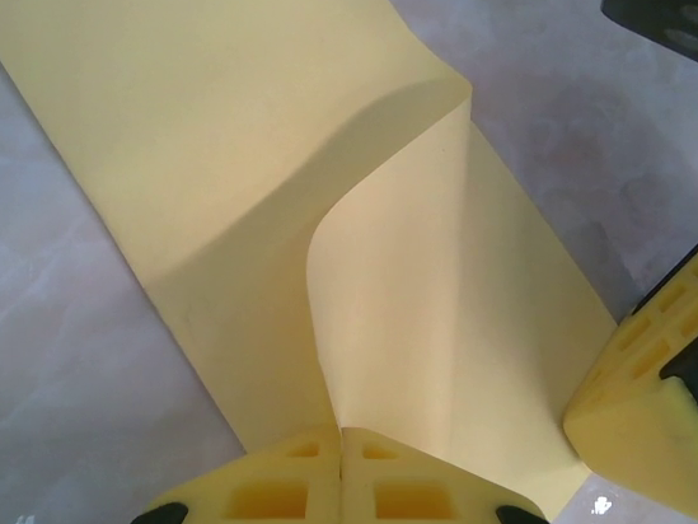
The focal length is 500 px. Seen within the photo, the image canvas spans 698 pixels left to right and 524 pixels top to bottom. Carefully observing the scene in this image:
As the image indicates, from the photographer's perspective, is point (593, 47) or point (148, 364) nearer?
point (148, 364)

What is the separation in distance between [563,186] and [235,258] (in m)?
0.098

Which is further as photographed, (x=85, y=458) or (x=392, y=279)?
(x=392, y=279)

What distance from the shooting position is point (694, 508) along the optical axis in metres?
0.090

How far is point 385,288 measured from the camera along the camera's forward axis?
0.381ft

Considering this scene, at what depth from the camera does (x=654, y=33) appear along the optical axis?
0.114m

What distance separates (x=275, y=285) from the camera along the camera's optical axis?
0.106 meters

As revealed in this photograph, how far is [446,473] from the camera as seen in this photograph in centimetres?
7.2

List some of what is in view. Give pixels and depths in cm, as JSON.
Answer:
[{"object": "paper", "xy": [232, 151], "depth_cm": 11.1}]

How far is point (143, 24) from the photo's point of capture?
0.363 feet

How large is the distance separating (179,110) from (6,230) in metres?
0.042

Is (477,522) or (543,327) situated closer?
(477,522)

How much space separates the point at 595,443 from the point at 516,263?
0.046 m

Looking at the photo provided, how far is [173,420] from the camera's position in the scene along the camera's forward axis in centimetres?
9.3

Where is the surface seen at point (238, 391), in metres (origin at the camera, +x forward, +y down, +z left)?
(0.098, 0.026, 0.022)

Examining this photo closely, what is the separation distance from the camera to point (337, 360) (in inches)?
4.22

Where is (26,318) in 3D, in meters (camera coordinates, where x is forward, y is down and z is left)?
(0.088, 0.010, 0.058)
